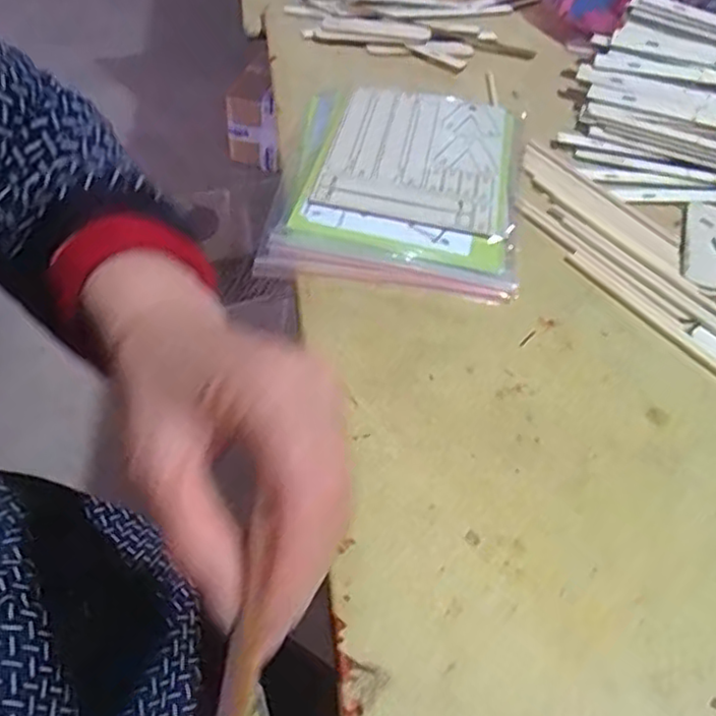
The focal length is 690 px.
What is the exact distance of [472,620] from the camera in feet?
0.959

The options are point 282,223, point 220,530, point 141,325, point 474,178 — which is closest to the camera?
point 220,530

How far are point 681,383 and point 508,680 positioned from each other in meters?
0.210

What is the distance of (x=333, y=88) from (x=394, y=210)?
17.5 cm

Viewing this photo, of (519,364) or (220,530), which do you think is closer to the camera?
(220,530)

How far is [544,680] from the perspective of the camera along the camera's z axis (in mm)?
278

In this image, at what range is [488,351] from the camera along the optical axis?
0.402 meters

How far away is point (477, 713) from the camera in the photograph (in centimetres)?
26.7

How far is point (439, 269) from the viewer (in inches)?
17.38

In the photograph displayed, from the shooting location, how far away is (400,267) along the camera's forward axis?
43.6cm

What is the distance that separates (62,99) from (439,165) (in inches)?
10.38

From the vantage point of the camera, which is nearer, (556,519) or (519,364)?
(556,519)

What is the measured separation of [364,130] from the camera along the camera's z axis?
0.535 metres

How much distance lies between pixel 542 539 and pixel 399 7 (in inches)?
22.85

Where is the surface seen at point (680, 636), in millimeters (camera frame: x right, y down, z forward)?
(138, 119, 295)

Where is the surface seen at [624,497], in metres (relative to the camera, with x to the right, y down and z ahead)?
(0.133, 0.069, 0.342)

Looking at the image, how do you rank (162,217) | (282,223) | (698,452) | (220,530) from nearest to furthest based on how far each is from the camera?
(220,530)
(162,217)
(698,452)
(282,223)

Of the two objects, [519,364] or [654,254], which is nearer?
[519,364]

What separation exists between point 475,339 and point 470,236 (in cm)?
8.8

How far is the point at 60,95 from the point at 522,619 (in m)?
0.351

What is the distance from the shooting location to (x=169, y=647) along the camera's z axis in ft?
1.346

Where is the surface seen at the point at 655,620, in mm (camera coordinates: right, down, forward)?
(129, 114, 298)

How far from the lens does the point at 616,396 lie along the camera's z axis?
15.24 inches
